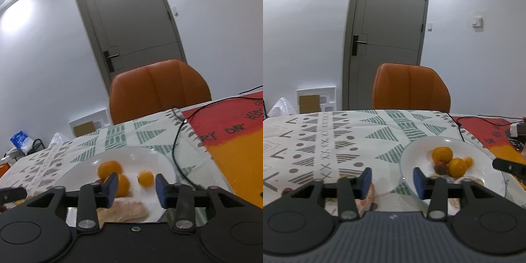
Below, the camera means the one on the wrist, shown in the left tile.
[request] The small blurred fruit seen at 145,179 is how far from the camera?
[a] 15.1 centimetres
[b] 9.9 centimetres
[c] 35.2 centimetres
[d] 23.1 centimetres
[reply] d
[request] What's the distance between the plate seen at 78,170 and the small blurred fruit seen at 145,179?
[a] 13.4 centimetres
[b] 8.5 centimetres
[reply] a
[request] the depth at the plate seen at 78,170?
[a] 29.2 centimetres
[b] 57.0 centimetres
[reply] a
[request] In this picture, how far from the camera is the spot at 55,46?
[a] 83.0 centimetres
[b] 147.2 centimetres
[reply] b
